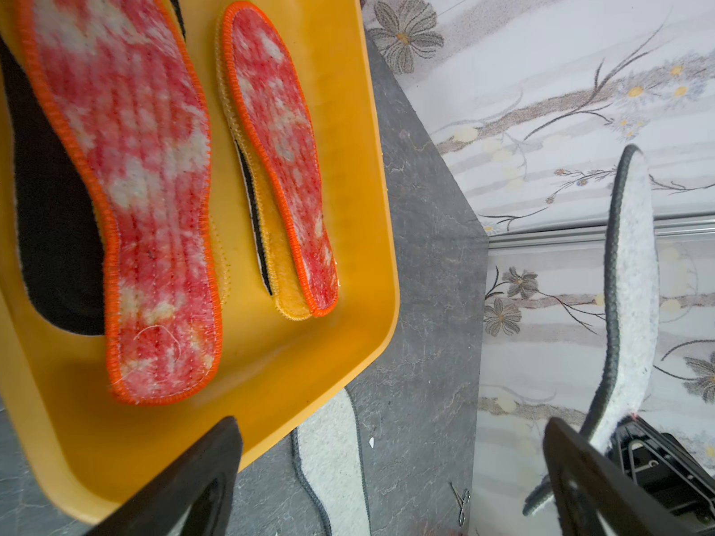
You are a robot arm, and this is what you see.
Operator: Can you tell me which way the gripper should slide sideways to line up with the orange-yellow insole at (280, 273)?
Robot: left
Operator: From the camera's viewpoint, is the gripper to the left of the black insole at (52, 232)? Write 1 for yes and 0 for no.
Robot: 0
